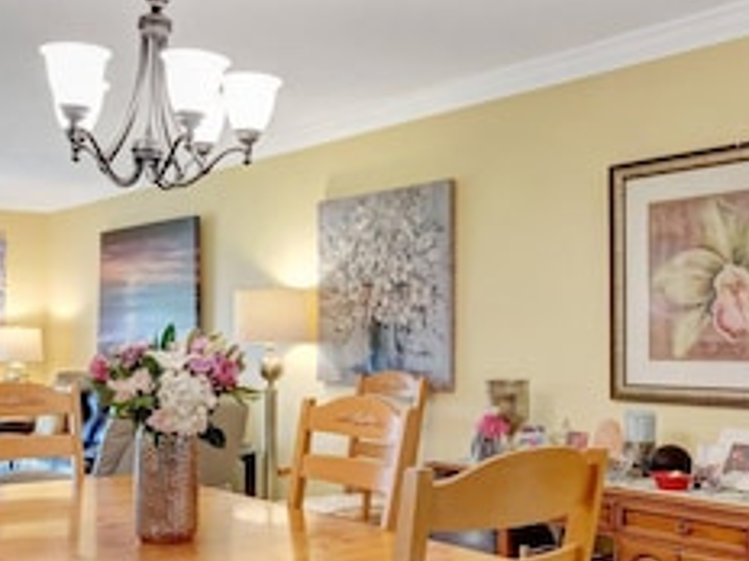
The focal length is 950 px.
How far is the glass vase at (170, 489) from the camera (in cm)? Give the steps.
Edge pixels: (166, 435), (166, 544)
Real size ≈ 26.0 cm
Size in pixels = 544 − 435 = 109 px
Depth = focal length × real size / size in pixels = 950 × 26.0 / 109 = 226.6 cm
